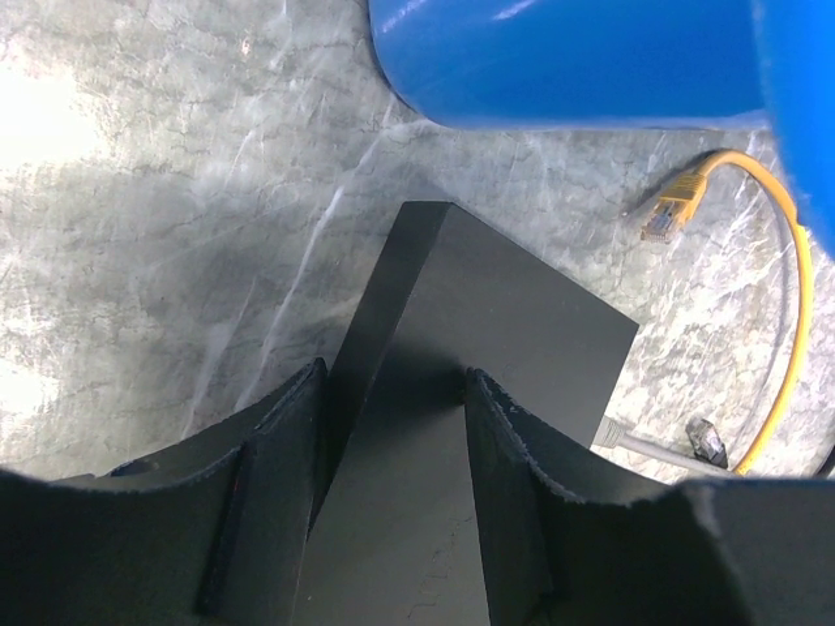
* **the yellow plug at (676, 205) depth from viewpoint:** 20.4 centimeters
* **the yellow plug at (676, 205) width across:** 1.4 centimeters
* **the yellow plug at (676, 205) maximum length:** 3.3 centimeters
